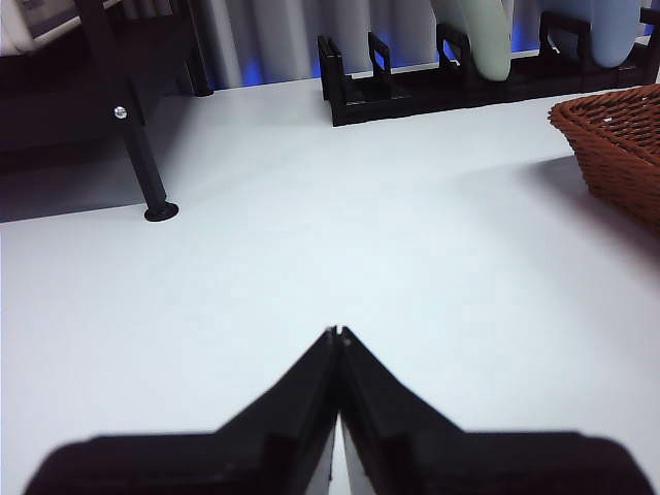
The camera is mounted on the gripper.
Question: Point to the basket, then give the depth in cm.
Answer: x=617, y=144, 31.3 cm

